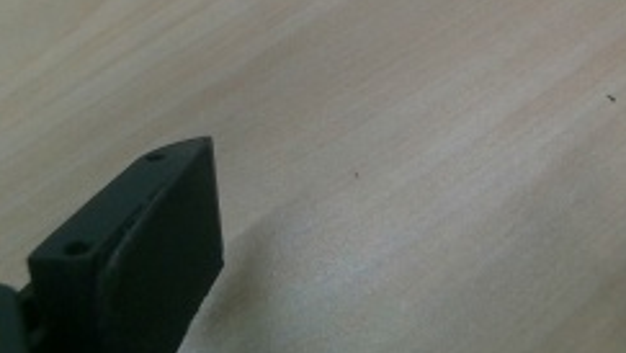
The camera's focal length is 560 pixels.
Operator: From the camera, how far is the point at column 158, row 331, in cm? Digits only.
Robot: 7.8
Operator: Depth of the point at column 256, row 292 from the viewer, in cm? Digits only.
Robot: 11.4
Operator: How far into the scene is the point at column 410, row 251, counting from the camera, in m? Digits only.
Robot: 0.113
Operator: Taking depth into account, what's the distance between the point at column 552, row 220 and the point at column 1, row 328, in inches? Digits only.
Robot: 3.7
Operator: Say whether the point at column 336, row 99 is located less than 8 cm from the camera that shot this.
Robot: no
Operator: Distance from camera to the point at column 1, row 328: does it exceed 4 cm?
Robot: yes
